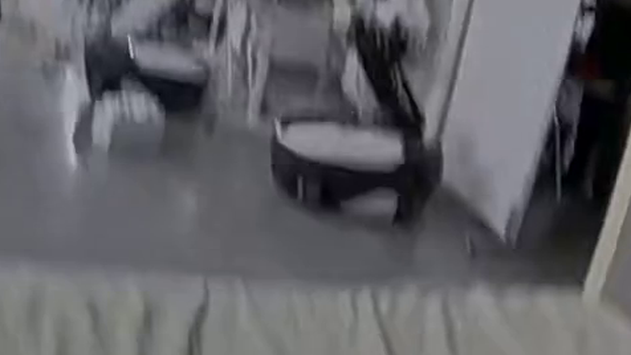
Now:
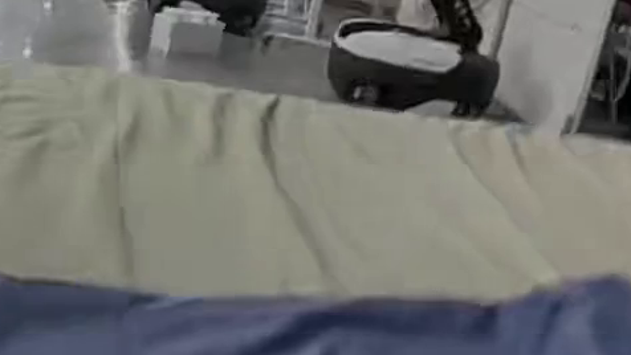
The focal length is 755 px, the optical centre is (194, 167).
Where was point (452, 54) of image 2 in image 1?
[394, 148]
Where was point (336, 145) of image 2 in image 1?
out of view
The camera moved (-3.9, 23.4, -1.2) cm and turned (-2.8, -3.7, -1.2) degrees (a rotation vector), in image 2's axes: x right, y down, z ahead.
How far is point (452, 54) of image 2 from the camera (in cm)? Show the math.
Match in image 1: (394, 148)
Lens distortion: too large to triangulate
Estimated depth ≈ 299.9 cm
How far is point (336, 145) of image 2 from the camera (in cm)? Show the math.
Match in image 1: out of view, so can't triangulate
Estimated depth ≈ 96.3 cm
